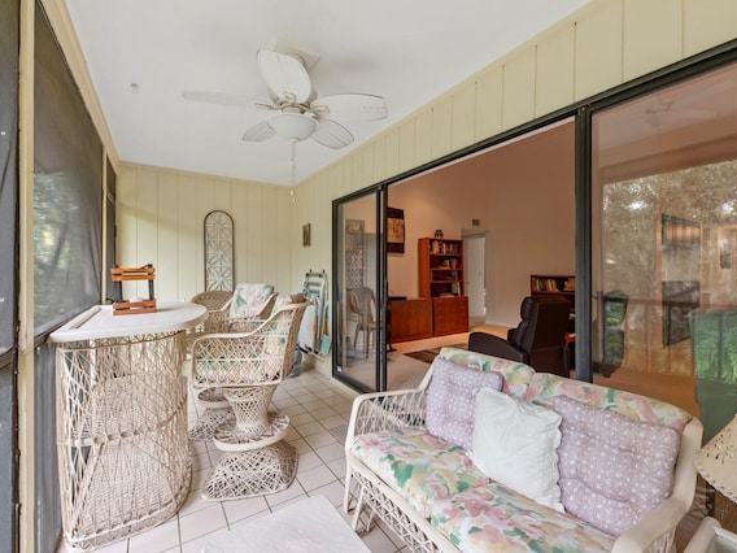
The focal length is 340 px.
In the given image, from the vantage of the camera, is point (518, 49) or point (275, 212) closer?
point (518, 49)

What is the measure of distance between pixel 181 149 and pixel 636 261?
4.26m

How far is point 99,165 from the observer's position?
10.4ft

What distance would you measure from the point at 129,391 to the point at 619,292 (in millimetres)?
2457

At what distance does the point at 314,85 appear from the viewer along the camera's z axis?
7.91 ft

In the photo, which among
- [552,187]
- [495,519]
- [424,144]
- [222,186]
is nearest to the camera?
[495,519]

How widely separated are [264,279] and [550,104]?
449cm

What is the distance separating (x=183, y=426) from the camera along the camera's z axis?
201cm

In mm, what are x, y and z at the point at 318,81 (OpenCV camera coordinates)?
(-342, -1360, 2363)

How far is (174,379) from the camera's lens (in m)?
1.89

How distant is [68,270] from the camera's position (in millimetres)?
2100

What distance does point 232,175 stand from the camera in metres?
4.89

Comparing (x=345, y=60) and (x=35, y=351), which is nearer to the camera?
(x=35, y=351)

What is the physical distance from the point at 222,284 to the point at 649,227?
4879 mm

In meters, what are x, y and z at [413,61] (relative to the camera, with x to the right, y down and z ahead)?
(0.29, -1.36, 2.12)

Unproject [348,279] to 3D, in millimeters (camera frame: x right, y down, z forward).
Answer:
(-227, 37, 3968)

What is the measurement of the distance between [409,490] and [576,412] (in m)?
0.74

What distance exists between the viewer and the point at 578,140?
1.65m

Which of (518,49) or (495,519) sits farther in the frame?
(518,49)

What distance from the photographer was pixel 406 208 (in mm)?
6132

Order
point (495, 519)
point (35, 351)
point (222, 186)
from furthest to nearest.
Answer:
point (222, 186)
point (35, 351)
point (495, 519)

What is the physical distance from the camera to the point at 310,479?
217 cm

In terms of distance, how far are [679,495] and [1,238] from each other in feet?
7.76
